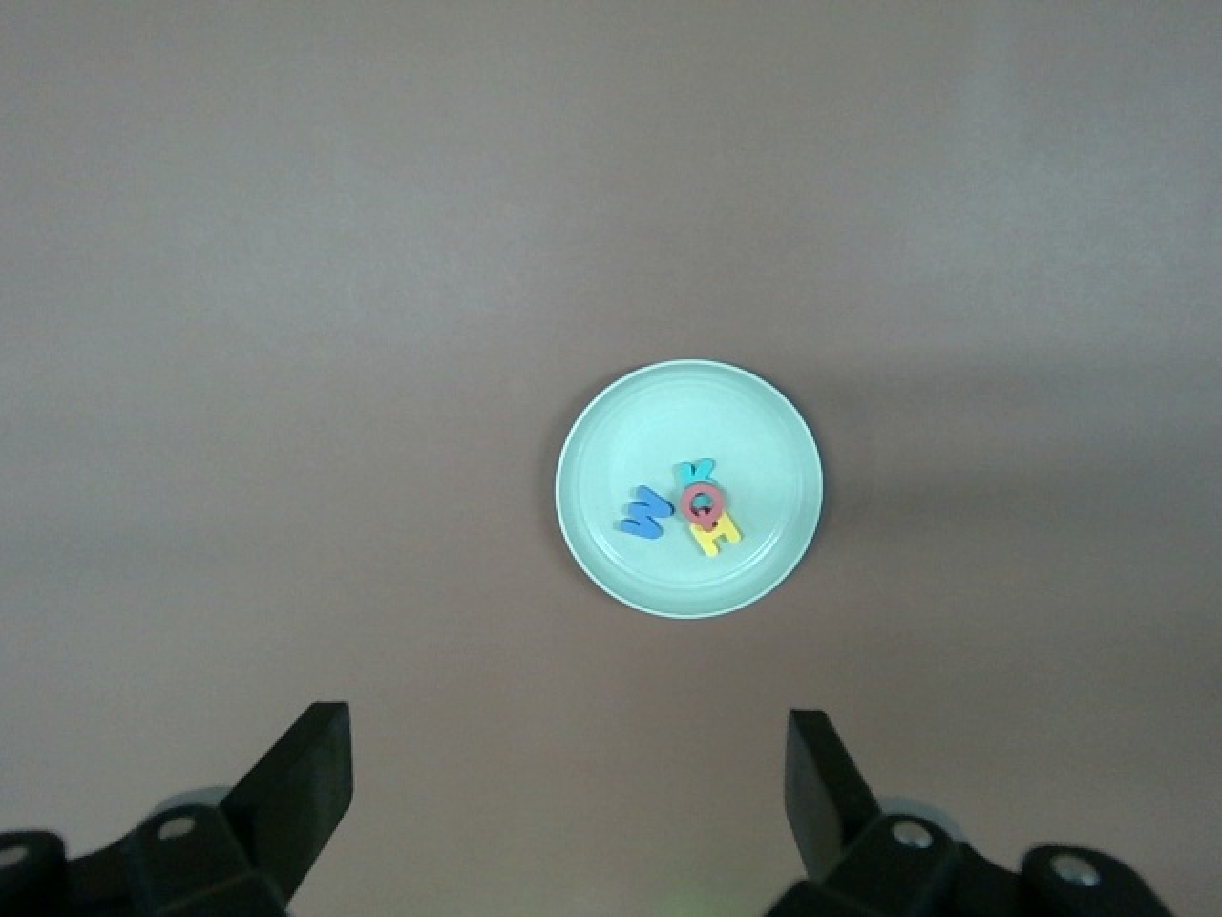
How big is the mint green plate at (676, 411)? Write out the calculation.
Physical size ≈ 20.0 cm
Edges: (556, 489), (821, 489)
Apparent size = 821 - 556 = 265 px
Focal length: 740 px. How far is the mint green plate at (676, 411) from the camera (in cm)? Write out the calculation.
Distance = focal length · physical size / apparent size = 740 · 20.0 / 265 = 55.8 cm
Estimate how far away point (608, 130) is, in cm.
53.0
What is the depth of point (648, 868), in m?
0.652
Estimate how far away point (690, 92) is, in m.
0.524
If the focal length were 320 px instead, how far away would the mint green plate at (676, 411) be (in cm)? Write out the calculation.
Distance = focal length · physical size / apparent size = 320 · 20.0 / 265 = 24.2 cm
